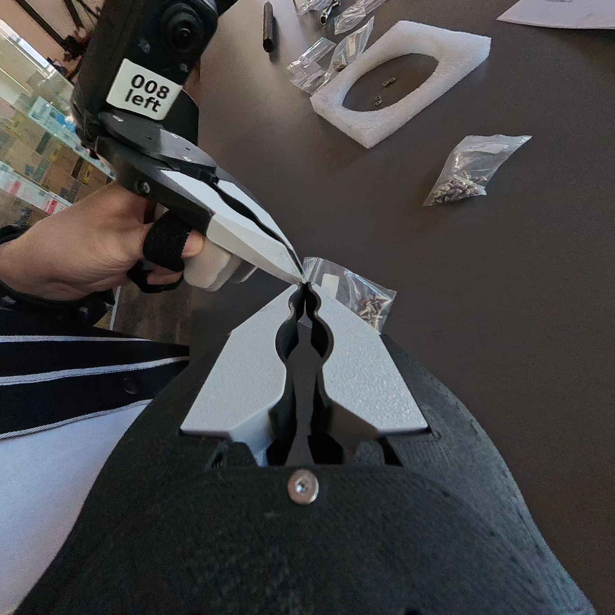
When you look at this photo, can you tell me which of the two, the spot at pixel (564, 546) or the spot at pixel (10, 290), is positioned farther away from the camera that took it?
Answer: the spot at pixel (10, 290)
Where along the depth axis is the spot at pixel (556, 541), counting from the camera?
Answer: 10.1 cm
How far into the scene is the spot at pixel (390, 233), counting from the camera?
Answer: 18.7 cm
what depth is the spot at pixel (326, 168) at
Answer: 24.5 cm
camera to the spot at pixel (372, 40) distance pls
Answer: 29.6 cm
